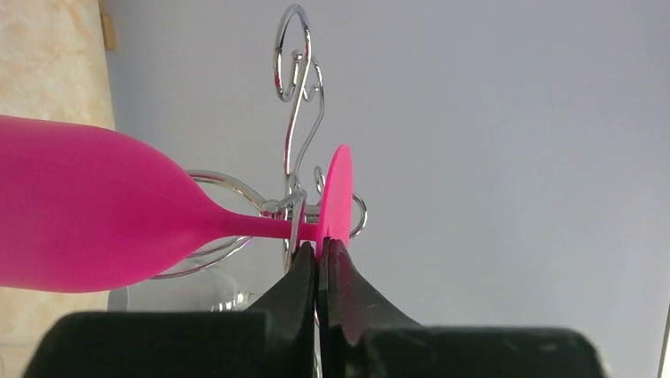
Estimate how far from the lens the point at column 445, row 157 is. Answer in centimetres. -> Around 66.2 centimeters
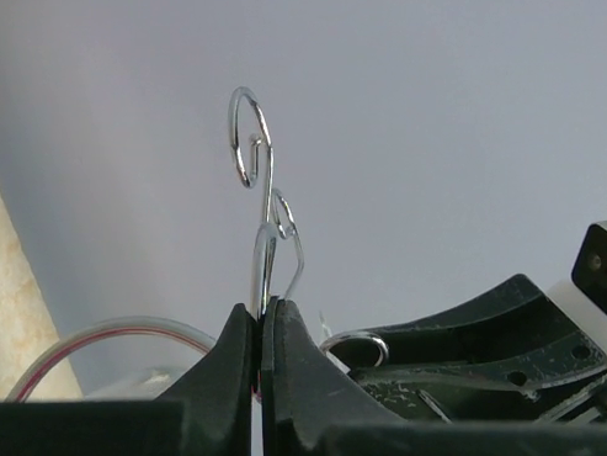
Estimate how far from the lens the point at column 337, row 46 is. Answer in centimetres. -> Around 66.6 centimeters
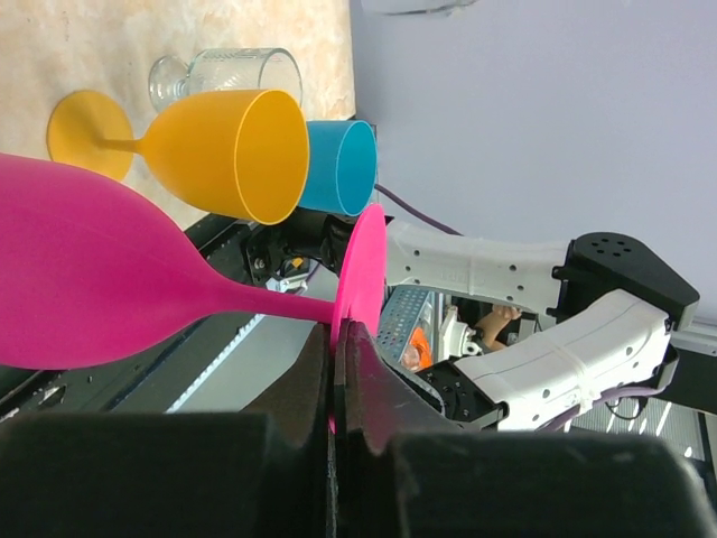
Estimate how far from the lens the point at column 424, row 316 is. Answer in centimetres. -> Around 107.2 centimeters
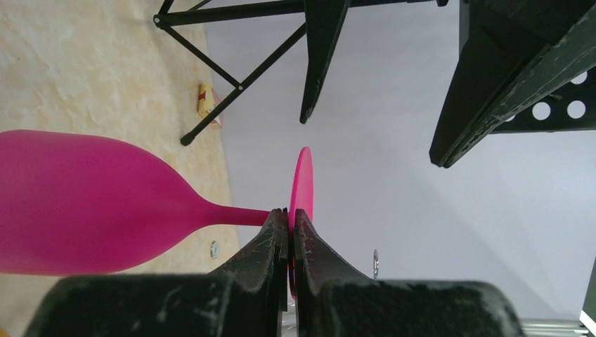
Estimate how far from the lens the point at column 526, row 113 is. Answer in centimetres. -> Around 38.4 centimeters
